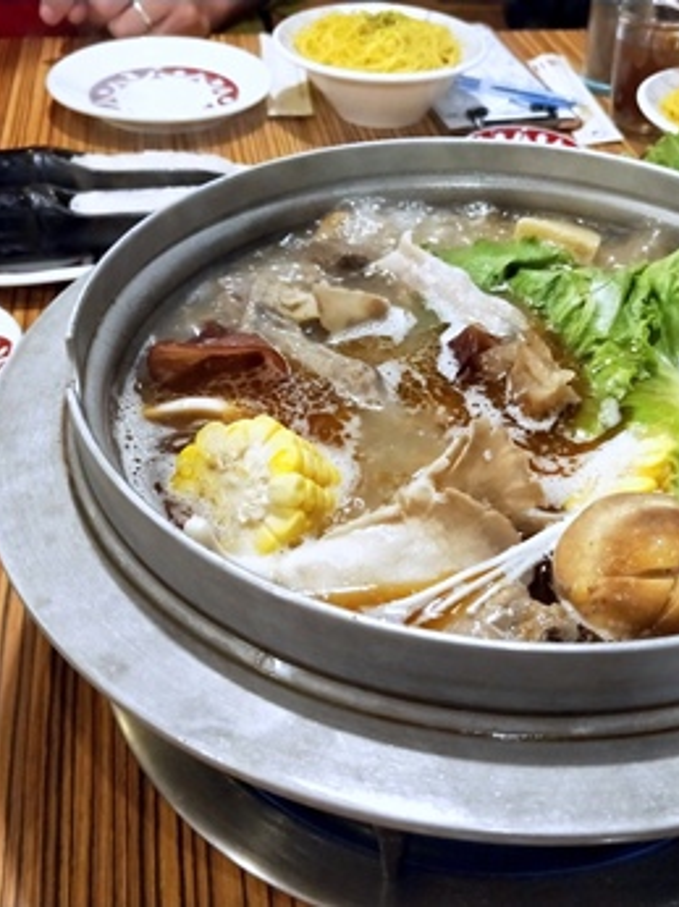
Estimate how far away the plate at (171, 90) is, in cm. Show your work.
Opposite edges: (45, 85), (269, 85)
Actual size ≈ 17.6 cm
Apparent size = 269 - 45 = 224 px
Focal length ≈ 870 px
Distance from the camera = focal length * actual size / apparent size = 870 * 17.6 / 224 = 68.4 cm
